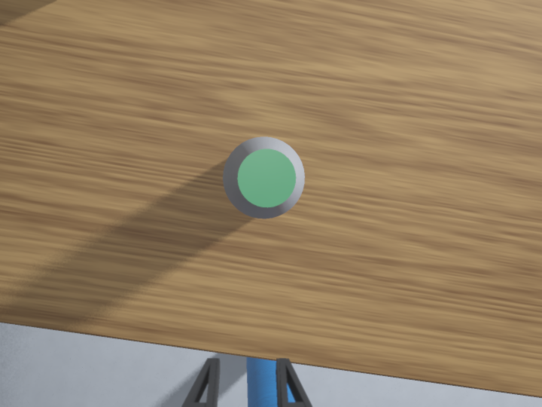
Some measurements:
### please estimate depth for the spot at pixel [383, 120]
About 355 millimetres from the camera.

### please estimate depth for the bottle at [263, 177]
About 245 millimetres from the camera.

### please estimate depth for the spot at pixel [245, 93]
About 348 millimetres from the camera.

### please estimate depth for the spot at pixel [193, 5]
About 342 millimetres from the camera.

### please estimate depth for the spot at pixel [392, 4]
About 351 millimetres from the camera.

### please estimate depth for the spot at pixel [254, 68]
About 347 millimetres from the camera.

